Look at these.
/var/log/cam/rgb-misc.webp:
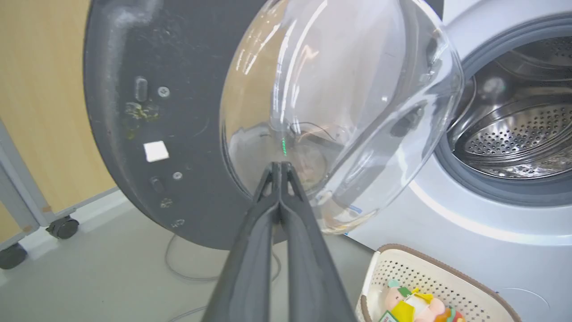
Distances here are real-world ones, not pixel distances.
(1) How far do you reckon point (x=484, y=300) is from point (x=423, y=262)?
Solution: approx. 0.136 meters
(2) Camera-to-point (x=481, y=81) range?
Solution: approx. 0.642 meters
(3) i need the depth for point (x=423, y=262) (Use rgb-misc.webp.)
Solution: approx. 0.495 meters
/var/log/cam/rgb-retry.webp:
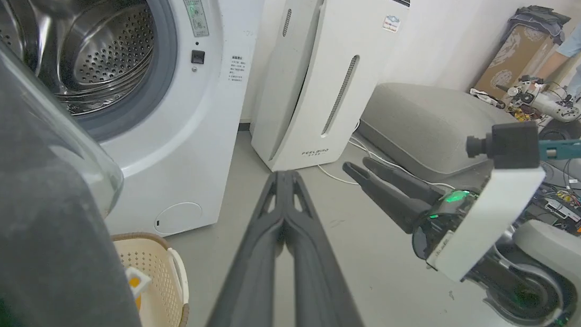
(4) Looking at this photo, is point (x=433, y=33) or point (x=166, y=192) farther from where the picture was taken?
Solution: point (x=433, y=33)
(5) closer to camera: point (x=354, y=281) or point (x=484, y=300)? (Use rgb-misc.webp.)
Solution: point (x=484, y=300)
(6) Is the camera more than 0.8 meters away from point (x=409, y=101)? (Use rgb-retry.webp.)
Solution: yes
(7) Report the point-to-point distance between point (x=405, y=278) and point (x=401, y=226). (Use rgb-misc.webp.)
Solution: approx. 0.126 meters
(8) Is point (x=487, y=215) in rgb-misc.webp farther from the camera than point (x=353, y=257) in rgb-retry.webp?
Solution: no
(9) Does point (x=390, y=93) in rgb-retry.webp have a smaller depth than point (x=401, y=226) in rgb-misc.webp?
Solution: no
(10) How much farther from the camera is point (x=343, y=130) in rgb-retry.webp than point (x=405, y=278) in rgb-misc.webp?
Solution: 0.539 meters
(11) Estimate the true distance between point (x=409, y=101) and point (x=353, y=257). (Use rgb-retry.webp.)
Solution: approx. 0.781 meters
